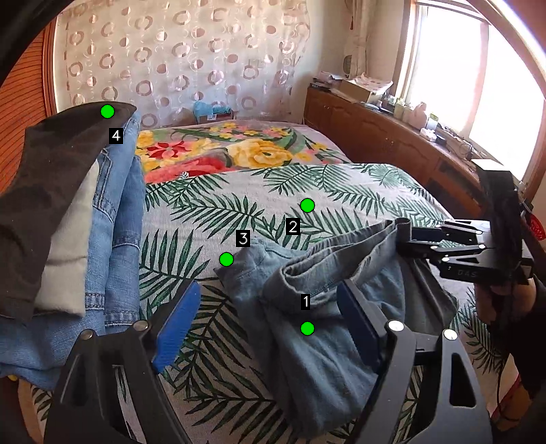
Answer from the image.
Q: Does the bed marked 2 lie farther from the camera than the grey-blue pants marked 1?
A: yes
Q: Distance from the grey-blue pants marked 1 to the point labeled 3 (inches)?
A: 4
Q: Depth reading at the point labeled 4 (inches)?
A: 5
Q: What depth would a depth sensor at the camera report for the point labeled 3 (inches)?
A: 8
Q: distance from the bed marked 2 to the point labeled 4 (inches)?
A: 10
